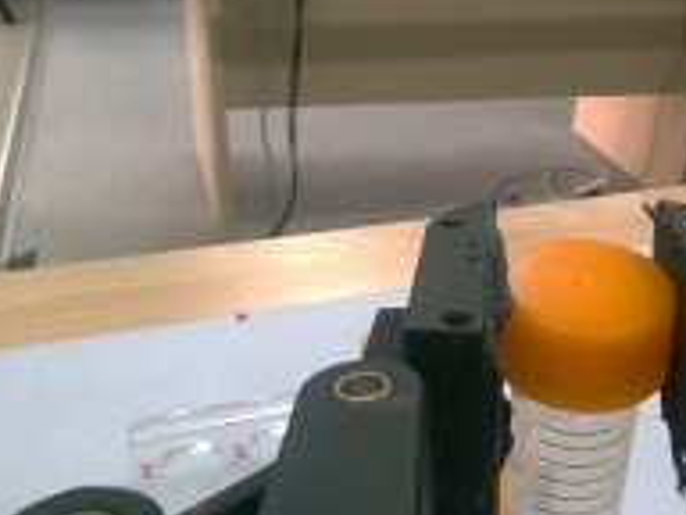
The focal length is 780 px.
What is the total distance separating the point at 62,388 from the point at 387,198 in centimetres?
165.7

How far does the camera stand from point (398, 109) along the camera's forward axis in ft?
8.298

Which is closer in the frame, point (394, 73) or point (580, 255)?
point (580, 255)

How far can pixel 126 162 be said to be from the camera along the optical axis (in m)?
2.150

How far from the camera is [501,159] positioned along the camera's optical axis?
222.6cm

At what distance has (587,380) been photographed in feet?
0.302

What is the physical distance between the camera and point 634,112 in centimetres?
206.4

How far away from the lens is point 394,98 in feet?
5.322

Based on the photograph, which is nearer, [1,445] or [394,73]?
[1,445]

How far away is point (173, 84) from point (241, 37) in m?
1.226

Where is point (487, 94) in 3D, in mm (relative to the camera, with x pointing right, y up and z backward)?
(315, 353, -1656)

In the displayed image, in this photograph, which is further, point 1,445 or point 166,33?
point 166,33

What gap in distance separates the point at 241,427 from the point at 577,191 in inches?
73.58

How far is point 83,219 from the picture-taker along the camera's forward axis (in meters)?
1.884

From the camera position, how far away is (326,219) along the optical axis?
73.91 inches

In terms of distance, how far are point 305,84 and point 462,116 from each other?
3.390 ft

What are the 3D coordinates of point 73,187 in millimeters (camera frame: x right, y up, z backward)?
(-631, 168, -2022)

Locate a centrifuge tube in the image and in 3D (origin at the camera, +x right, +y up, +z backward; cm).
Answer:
[580, 434], at (3.1, -2.4, -9.9)
